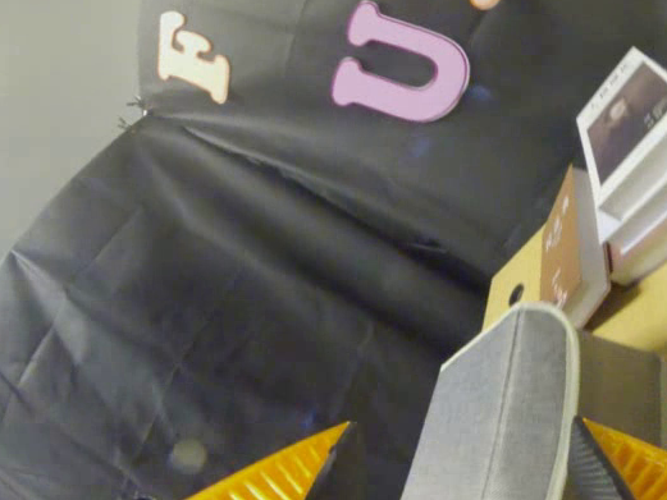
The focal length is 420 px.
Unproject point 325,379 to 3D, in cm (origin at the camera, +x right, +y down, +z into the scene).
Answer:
(-3.2, 34.8, 96.6)

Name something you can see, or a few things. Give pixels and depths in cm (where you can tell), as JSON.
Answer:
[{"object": "brown box", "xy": [566, 250]}, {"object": "storage box", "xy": [626, 384], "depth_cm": 26.3}]

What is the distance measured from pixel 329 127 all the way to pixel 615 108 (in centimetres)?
77.0

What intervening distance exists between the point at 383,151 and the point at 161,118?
924 millimetres

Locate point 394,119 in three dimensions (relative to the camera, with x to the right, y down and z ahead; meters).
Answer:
(0.132, -0.361, 0.966)

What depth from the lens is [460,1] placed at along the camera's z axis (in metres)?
0.664

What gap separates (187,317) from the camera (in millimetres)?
1014

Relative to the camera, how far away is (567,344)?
247 mm

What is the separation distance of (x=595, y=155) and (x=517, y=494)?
45.1 centimetres

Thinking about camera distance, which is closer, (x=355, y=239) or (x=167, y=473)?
(x=167, y=473)

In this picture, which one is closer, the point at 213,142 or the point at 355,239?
the point at 355,239

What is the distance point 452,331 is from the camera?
1085mm

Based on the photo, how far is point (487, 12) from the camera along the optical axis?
25.69 inches

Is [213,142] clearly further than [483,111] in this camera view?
Yes

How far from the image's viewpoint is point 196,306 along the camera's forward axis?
1.040 m

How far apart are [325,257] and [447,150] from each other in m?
0.477

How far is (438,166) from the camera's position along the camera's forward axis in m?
1.008

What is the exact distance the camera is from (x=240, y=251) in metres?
1.160
